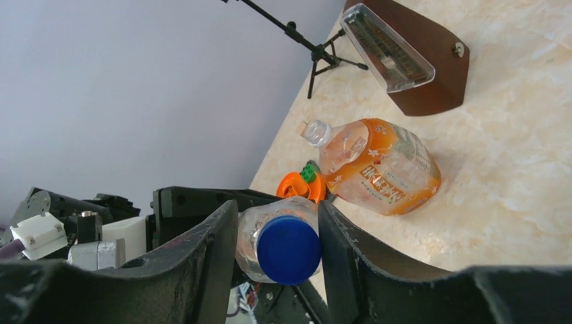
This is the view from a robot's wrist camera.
Query: How far is the blue cap at (289, 249) from the end effector fingertips? Tell me briefly.
Result: From the fingertips, the distance to the blue cap at (289, 249) comes to 2.7 cm.
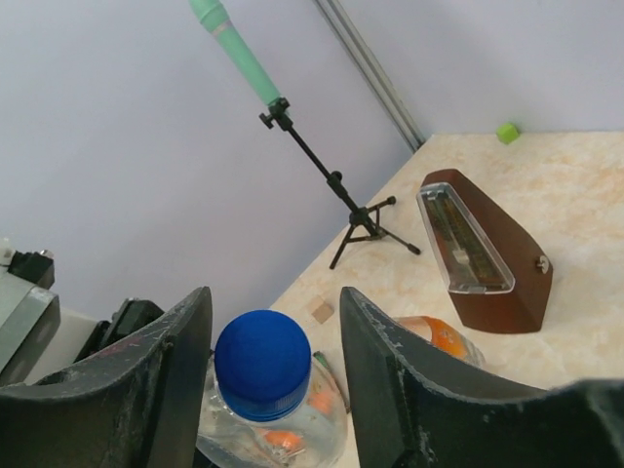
Query: How far is the blue cap at (262, 346) from the end effector fingertips? Tell me briefly.
Result: From the fingertips, the distance to the blue cap at (262, 346) comes to 2.8 cm.
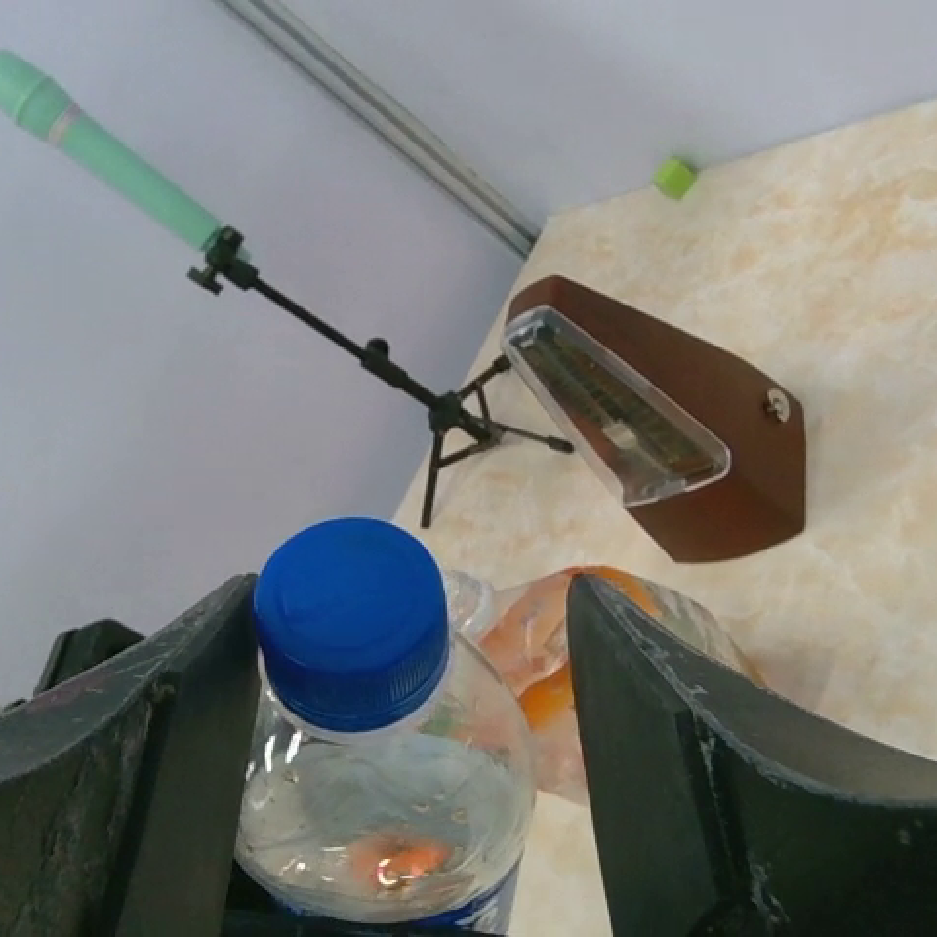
Query: How far is the blue cap at (350, 586) from the end effector fingertips? Tell me briefly.
Result: From the fingertips, the distance to the blue cap at (350, 586) comes to 2.4 cm.
